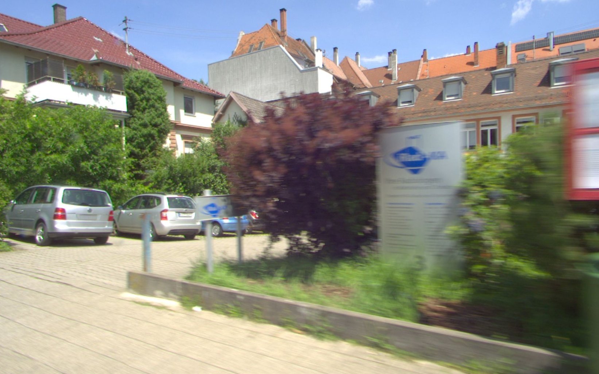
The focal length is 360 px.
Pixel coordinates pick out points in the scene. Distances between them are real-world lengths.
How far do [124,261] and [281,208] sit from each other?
4.34 metres

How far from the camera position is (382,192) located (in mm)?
4699

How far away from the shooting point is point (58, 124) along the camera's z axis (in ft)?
42.8

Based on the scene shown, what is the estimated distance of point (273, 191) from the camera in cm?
528

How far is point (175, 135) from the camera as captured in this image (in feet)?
75.4

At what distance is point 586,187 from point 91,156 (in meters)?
15.0

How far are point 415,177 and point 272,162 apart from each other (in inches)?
72.4

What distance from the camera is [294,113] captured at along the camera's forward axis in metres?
4.96

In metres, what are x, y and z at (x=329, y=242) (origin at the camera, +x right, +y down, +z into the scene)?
(0.47, 0.83, 5.55)

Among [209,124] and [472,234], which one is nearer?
[472,234]

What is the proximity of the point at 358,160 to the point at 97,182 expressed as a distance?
1304 centimetres

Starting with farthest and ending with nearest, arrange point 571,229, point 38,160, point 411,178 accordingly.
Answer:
1. point 38,160
2. point 411,178
3. point 571,229

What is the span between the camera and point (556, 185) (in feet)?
7.40

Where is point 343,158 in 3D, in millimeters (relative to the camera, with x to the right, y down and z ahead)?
(496, -307, 4014)

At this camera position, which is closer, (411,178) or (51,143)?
(411,178)

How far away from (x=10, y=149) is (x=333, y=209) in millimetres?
12370

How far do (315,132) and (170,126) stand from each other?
20066mm

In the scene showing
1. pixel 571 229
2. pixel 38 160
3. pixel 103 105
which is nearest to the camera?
pixel 571 229

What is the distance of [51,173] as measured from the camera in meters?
12.9

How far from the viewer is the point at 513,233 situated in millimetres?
2687

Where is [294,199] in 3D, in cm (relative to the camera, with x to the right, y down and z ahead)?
(-6, 16, 471)

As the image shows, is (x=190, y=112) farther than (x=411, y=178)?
Yes

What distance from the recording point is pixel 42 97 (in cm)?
1538
